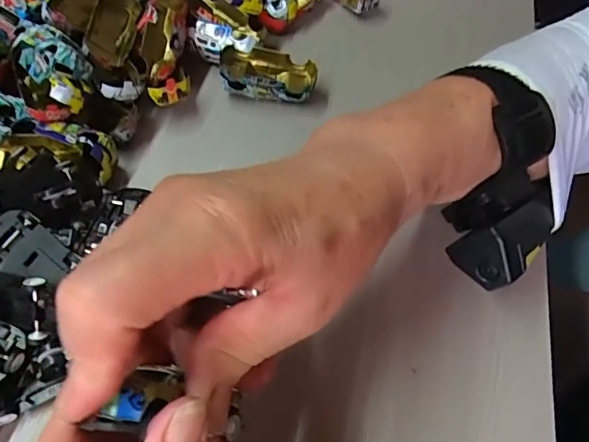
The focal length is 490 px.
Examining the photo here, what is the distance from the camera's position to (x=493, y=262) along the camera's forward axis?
0.774ft

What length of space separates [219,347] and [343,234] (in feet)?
0.179

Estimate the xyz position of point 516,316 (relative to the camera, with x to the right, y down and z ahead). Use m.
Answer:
(0.113, 0.048, 0.251)

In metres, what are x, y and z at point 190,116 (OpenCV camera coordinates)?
(-0.070, -0.070, 0.334)

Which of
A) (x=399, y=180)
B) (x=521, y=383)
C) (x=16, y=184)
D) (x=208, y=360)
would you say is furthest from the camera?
(x=16, y=184)

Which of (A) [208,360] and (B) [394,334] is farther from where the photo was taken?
(B) [394,334]

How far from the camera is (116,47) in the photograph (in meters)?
0.337

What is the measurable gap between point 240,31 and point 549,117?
0.741 ft

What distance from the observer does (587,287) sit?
831mm

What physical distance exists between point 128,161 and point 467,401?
236mm

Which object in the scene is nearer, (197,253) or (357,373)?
(197,253)

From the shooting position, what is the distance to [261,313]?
0.160 meters

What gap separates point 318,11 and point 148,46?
0.478 ft

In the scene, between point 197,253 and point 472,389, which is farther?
point 472,389

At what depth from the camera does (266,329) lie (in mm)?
163

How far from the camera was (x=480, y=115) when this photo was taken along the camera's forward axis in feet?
0.700

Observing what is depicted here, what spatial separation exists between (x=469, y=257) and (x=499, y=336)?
43 millimetres

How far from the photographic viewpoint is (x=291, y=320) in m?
0.165

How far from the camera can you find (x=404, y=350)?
0.247 m

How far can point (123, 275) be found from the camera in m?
0.124

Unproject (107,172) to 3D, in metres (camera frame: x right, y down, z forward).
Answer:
(-0.109, -0.028, 0.287)

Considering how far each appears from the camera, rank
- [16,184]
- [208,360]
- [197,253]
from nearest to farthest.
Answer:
[197,253], [208,360], [16,184]
